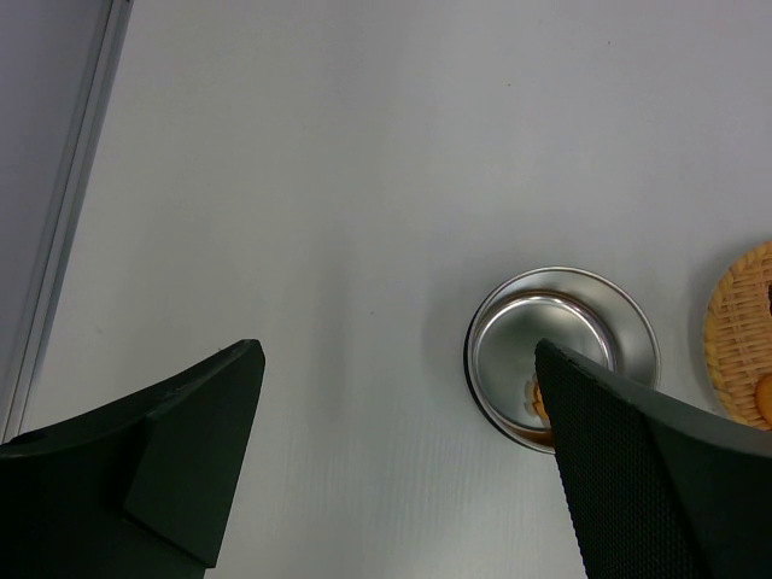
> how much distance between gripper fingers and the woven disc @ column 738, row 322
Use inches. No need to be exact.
approximately 12 in
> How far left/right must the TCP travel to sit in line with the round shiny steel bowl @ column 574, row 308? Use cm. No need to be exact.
right by 13 cm
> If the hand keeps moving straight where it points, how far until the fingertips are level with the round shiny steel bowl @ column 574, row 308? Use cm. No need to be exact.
approximately 13 cm
